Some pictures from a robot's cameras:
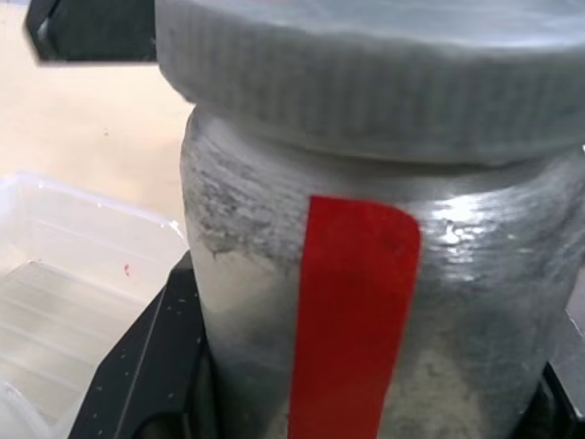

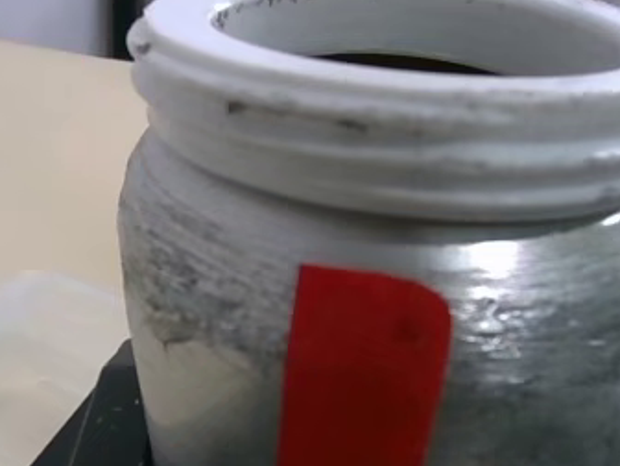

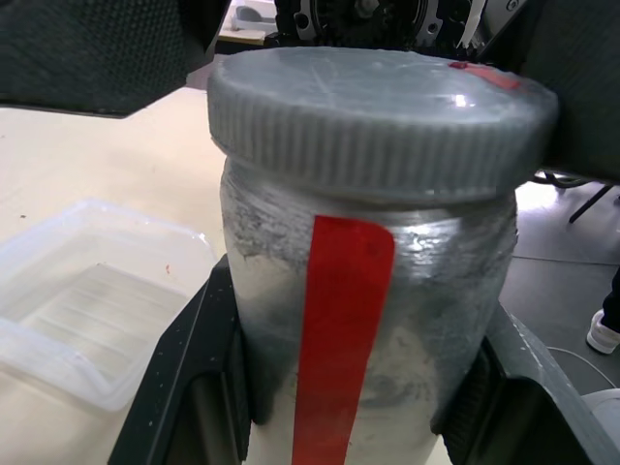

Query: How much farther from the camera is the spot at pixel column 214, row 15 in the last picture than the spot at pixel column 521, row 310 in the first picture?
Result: 0.8 inches.
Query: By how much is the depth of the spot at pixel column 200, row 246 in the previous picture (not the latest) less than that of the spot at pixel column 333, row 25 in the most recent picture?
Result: 2.7 inches.
